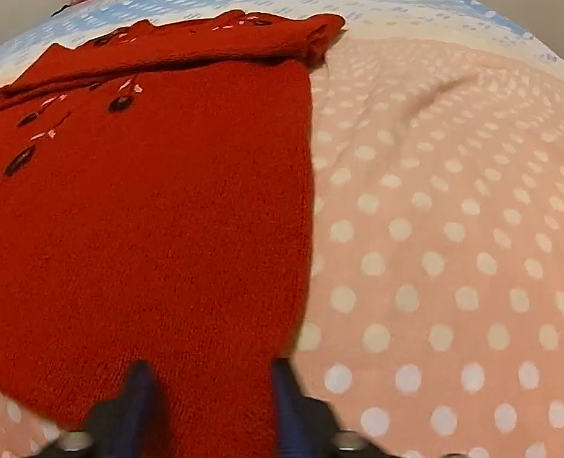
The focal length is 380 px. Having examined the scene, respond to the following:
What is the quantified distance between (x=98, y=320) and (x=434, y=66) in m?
0.335

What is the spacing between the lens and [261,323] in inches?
4.82

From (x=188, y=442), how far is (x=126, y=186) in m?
0.131

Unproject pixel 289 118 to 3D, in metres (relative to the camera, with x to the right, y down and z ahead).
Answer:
(0.006, -0.064, 0.214)

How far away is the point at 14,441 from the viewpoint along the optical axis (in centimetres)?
10.9

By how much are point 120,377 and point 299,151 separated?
132 millimetres

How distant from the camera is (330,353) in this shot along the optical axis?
117mm

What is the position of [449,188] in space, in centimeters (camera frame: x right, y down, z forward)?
(8.1, -2.1, 16.8)

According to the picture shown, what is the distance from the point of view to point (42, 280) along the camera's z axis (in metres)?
0.137

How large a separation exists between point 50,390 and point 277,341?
0.082 meters

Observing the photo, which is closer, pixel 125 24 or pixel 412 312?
pixel 412 312

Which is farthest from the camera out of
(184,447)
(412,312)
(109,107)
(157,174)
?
(109,107)

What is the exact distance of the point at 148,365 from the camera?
101 mm

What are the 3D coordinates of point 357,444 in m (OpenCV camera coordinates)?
(0.019, 0.047, 0.074)

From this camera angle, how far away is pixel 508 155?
7.49 inches

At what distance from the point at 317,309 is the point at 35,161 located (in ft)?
0.679

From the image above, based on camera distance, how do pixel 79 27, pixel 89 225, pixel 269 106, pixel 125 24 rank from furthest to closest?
pixel 79 27
pixel 125 24
pixel 269 106
pixel 89 225

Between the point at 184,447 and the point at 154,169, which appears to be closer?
the point at 184,447

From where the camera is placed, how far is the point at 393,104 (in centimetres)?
22.3

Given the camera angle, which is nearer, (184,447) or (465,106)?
(184,447)

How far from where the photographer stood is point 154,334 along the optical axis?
0.120m

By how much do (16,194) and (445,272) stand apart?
231 mm

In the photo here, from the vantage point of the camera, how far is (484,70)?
31.4 centimetres
